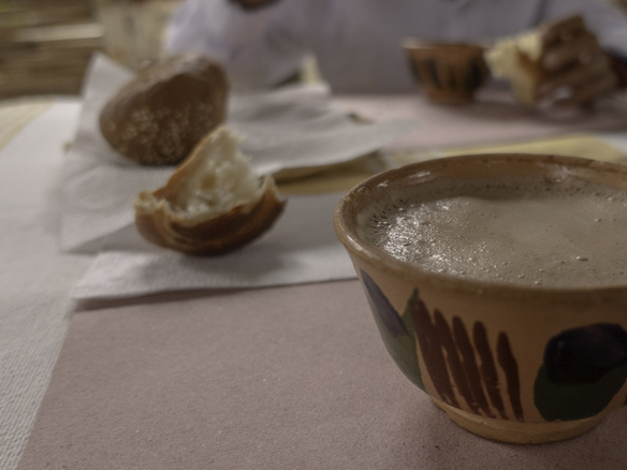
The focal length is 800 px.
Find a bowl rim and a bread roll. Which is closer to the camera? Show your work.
Bowl rim: pixel (521, 292), depth ≈ 24.2 cm
Bread roll: pixel (209, 201), depth ≈ 40.9 cm
Depths: 24.2 < 40.9
Closer: bowl rim
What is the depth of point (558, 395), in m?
0.260
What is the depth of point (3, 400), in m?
0.309
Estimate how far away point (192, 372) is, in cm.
32.3
